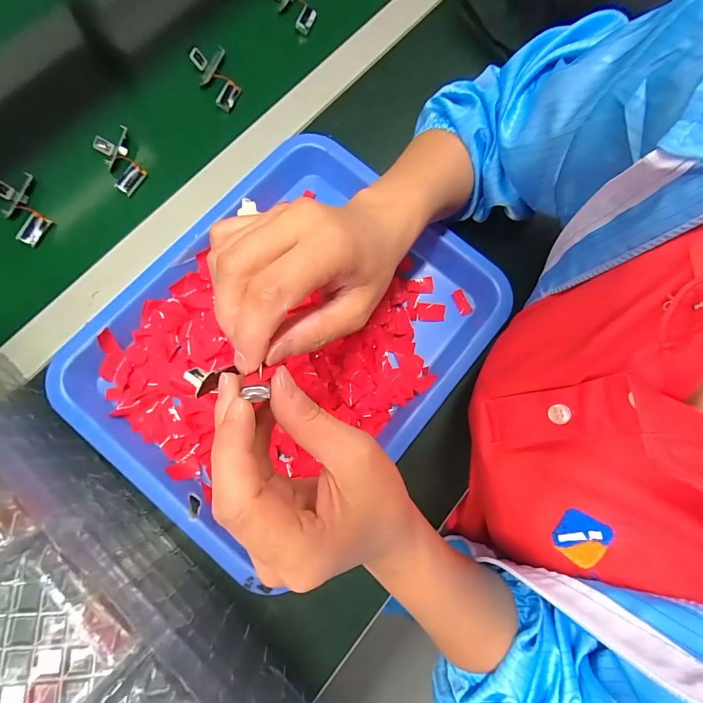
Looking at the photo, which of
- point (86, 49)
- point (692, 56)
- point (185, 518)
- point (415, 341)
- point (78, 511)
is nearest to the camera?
point (692, 56)

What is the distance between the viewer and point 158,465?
0.305 m

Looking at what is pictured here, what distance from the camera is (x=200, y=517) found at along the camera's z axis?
0.287m

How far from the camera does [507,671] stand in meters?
0.218

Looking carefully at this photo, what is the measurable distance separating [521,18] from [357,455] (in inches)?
21.03

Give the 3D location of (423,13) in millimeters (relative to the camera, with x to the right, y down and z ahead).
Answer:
(83, -392, 443)

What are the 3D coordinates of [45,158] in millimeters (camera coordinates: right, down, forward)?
(-827, -520, 1030)

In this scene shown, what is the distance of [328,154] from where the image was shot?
360mm

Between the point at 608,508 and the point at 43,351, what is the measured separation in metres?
0.432

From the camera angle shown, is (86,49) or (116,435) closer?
(116,435)

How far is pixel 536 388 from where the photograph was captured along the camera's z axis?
0.231 metres

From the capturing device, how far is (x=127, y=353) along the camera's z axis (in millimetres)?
332

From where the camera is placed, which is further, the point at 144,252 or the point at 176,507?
the point at 144,252

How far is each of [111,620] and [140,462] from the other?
0.361ft

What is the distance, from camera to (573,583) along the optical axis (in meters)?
0.177

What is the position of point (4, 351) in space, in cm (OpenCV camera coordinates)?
(-30.5, 0.0, 33.5)

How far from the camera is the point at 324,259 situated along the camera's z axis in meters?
0.164

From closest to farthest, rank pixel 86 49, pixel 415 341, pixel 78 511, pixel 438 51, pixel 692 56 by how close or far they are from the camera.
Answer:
pixel 692 56 → pixel 78 511 → pixel 415 341 → pixel 438 51 → pixel 86 49

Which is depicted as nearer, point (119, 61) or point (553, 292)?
point (553, 292)

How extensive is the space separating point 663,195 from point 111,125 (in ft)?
4.448

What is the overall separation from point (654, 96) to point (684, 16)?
3.3 cm

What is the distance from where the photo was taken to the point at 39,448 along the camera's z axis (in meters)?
0.264

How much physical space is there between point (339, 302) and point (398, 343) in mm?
159
